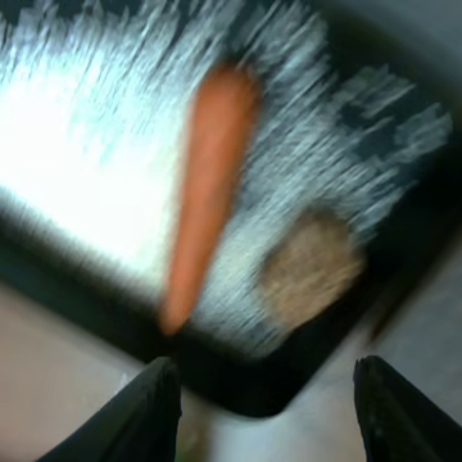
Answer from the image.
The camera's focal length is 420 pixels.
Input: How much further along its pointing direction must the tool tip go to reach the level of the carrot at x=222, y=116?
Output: 10.8 cm from the fingertips.
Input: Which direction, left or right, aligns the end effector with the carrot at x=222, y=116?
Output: It's left for the carrot at x=222, y=116.
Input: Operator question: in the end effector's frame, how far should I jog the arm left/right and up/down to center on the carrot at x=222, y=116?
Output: Shift 1.8 cm left and 3.8 cm up.
